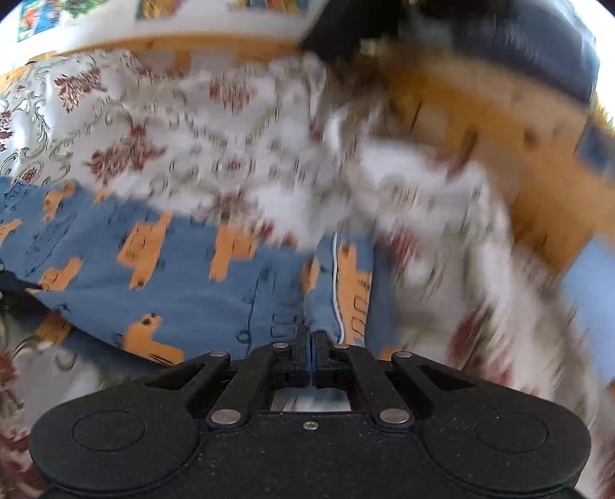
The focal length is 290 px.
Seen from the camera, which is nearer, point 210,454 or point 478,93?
point 210,454

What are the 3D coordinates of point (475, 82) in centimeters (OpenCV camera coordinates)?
(27.5, -30.7, 35.1)

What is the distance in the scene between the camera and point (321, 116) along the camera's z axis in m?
0.45

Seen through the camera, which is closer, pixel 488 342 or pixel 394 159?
pixel 488 342

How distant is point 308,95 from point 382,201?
1.163 ft

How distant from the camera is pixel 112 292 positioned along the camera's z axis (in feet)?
0.67

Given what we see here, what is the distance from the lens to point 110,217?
259 millimetres

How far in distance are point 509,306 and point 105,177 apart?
48.3cm

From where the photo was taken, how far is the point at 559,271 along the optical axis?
236 mm

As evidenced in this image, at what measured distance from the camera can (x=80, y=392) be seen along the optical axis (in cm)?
14.6

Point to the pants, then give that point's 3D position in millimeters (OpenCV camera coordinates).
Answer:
(173,284), at (-117, 16, 226)

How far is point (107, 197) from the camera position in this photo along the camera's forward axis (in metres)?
0.28

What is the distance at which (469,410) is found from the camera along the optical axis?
0.178 ft

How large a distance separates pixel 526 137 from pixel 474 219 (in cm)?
20.5

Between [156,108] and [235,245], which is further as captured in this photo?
[156,108]

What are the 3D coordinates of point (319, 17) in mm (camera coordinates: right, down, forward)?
(18, -501, 421)

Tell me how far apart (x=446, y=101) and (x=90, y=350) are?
1.960 ft

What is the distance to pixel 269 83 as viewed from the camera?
536mm
